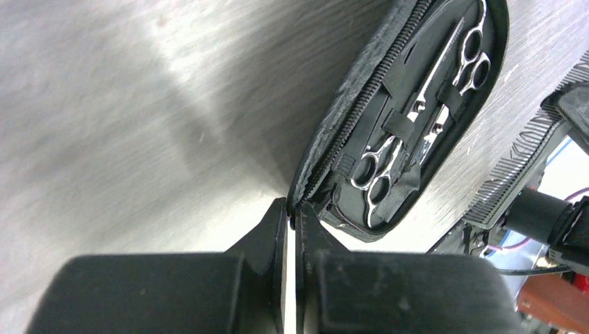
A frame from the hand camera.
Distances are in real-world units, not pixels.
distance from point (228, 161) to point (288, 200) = 0.043m.
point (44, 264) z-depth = 0.126m.
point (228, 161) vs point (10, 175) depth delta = 0.049m.
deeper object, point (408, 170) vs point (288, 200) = Point (408, 170).
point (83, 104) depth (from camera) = 0.114m.
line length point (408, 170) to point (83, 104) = 0.217m.
